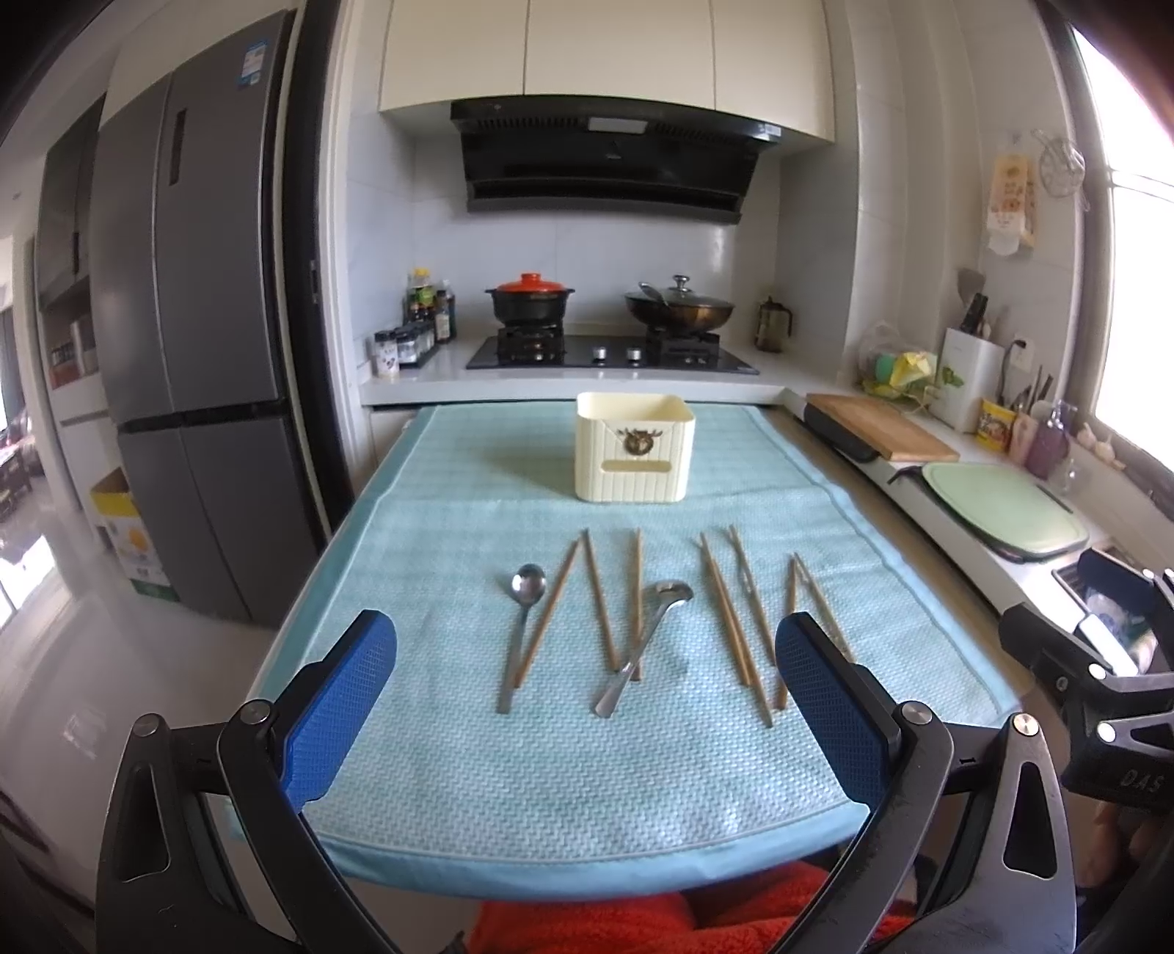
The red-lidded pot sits 1132 millimeters from the camera.
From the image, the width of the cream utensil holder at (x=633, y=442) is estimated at 159 millimeters.
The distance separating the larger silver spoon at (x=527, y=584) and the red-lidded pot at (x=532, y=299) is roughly 896 millimeters.
